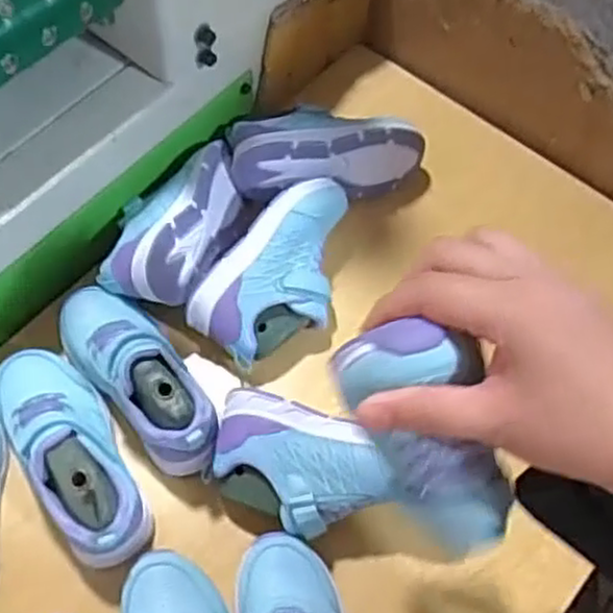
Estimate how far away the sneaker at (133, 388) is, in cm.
60.2
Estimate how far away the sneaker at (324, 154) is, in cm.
71.0
